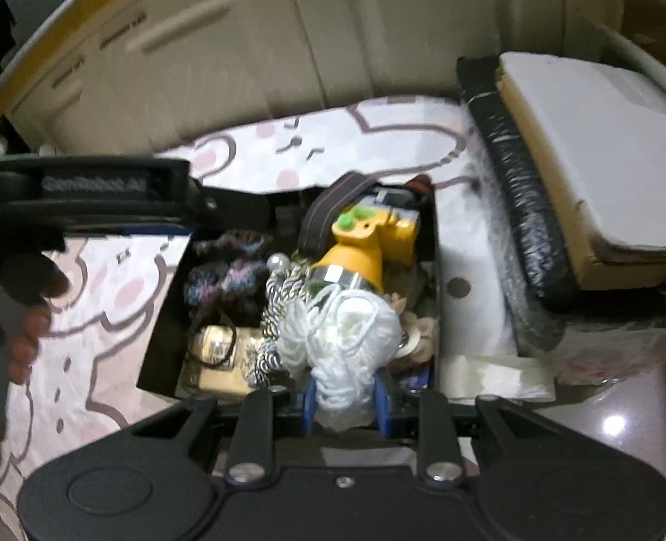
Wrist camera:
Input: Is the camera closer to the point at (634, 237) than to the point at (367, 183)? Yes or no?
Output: Yes
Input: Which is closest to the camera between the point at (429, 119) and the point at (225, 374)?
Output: The point at (225, 374)
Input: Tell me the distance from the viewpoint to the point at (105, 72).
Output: 409 millimetres
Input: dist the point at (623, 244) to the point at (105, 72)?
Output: 694 millimetres
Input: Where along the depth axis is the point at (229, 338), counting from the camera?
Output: 242 millimetres
